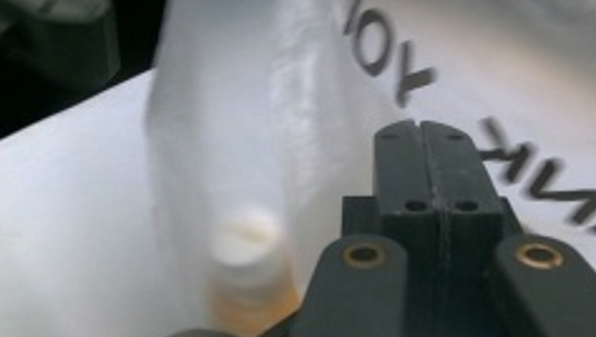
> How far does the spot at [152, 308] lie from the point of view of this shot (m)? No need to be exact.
0.41 meters
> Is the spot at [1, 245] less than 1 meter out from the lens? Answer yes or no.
yes
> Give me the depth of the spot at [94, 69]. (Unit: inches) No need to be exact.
6 inches
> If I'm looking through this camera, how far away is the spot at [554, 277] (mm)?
63 millimeters
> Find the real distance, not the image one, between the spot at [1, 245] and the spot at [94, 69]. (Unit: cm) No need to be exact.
39 centimeters
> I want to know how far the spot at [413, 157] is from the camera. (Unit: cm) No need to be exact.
10 centimeters
